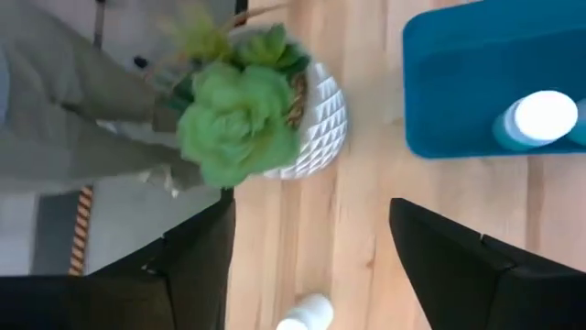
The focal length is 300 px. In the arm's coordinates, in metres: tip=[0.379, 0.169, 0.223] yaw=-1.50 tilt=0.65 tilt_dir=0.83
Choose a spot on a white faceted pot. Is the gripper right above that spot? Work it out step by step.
White faceted pot: pixel (324, 122)
Going straight down, the gripper lands at: (402, 198)
Gap right in the picture ~ -0.048 m
Gap up in the picture ~ 0.066 m
Picture right, in the arm's axes = (cos(yaw), sin(yaw)) = (cos(-1.50), sin(-1.50)) = (0.071, -0.997)
Picture up, in the arm's axes = (-sin(yaw), cos(yaw)) = (0.997, 0.071)
Move = gap right * picture right + gap up * picture up = -0.048 * (0.071, -0.997) + 0.066 * (0.997, 0.071) = (0.062, 0.053) m
Goal = tip + move = (0.379, 0.169) + (0.062, 0.053) = (0.441, 0.222) m
Distance to move = sqrt(0.062**2 + 0.053**2) = 0.082 m
Lined up (within 0.02 m)? 0.082 >= 0.02, so no
